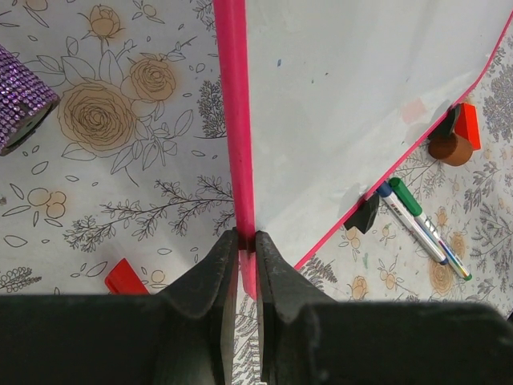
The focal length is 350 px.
Tell the distance of the fingers tips to the green pen. I need it in centimetres. Number only.
20.7
